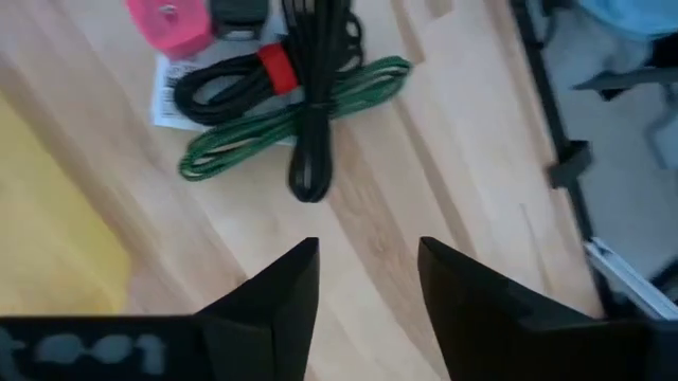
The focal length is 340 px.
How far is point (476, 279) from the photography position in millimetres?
75

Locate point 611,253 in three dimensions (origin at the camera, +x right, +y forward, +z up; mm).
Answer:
(303, 380, -67)

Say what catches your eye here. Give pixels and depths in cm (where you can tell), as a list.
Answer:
- white printed packet (170, 87): 20.8 cm
- small black block (238, 16)
- black cable (308, 101)
- green coiled cable (286, 120)

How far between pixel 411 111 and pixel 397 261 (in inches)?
5.36

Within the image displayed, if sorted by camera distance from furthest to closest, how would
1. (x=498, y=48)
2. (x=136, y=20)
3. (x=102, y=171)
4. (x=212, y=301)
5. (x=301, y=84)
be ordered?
(x=498, y=48) → (x=212, y=301) → (x=102, y=171) → (x=301, y=84) → (x=136, y=20)

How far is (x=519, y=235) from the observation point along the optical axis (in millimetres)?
356

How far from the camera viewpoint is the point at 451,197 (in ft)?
1.060

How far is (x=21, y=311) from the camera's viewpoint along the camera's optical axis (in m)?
0.233

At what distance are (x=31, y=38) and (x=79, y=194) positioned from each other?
0.328ft

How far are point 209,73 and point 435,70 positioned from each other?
18.9 centimetres

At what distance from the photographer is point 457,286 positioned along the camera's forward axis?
0.258 ft

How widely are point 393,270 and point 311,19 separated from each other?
0.727 feet

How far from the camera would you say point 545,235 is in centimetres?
36.7

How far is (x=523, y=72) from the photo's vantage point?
322mm

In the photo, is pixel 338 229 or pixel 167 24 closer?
pixel 167 24

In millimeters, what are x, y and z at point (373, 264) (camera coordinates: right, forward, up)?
(29, 311, -64)

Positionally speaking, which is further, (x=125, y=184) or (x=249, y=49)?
(x=125, y=184)

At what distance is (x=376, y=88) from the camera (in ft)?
0.787
